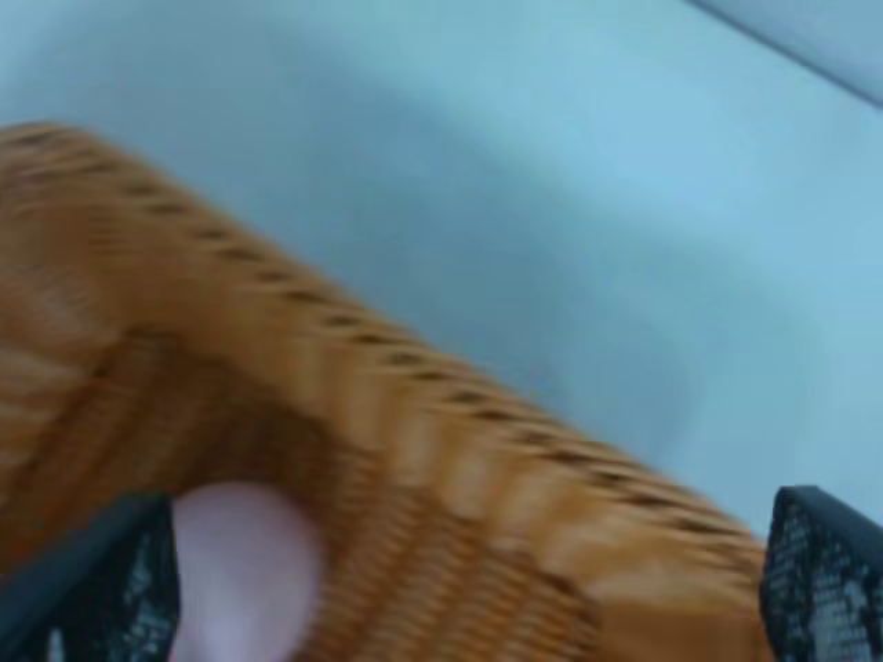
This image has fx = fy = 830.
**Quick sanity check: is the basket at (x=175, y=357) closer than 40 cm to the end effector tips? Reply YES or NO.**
YES

